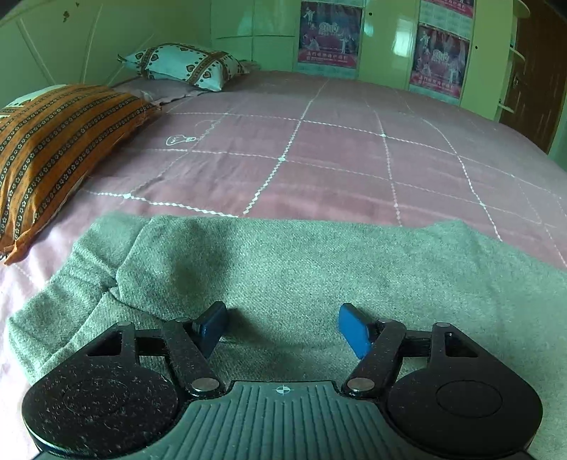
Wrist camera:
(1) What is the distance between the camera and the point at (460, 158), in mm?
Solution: around 392 mm
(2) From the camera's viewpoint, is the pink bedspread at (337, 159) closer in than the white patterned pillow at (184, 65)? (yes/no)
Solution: yes
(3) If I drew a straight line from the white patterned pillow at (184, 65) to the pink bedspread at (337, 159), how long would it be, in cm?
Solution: around 60.3 cm
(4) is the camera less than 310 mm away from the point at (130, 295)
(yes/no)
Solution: yes
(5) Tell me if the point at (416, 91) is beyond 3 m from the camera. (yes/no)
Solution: no
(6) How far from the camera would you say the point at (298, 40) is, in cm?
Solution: around 131.8 cm
